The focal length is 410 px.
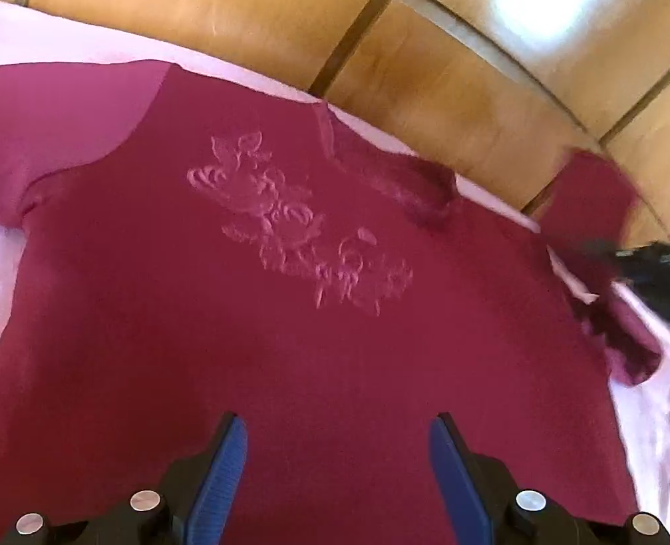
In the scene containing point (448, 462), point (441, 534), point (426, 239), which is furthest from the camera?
point (426, 239)

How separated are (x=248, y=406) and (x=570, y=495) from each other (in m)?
0.197

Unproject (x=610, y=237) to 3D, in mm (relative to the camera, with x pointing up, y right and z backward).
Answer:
(35, 229, -285)

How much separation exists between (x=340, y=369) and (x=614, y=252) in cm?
25.4

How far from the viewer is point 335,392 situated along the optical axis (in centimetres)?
15.4

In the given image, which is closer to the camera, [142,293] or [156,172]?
[142,293]

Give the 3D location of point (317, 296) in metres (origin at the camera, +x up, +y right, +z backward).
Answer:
(-0.011, -0.008, -0.187)

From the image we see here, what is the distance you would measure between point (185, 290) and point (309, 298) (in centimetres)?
5.7

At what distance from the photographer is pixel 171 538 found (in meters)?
0.060

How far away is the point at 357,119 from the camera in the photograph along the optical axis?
1.418 feet

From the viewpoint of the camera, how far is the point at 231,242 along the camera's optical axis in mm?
183

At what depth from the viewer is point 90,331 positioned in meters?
0.120

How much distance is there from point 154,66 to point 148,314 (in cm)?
19.3

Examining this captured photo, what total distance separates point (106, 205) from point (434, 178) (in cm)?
27.5

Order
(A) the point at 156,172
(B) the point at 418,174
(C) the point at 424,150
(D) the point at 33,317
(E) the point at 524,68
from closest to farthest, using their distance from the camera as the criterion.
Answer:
(D) the point at 33,317 → (A) the point at 156,172 → (B) the point at 418,174 → (E) the point at 524,68 → (C) the point at 424,150

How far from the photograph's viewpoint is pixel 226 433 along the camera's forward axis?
9.3 centimetres

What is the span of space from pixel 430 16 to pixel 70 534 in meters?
0.498

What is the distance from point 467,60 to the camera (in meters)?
0.426

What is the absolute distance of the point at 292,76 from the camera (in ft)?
1.410

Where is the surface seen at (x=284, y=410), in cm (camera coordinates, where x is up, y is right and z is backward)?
(-4.9, -1.8, -13.9)

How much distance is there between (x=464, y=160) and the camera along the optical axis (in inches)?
21.03

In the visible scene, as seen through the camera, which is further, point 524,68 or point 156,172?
point 524,68

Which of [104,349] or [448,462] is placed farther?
[104,349]
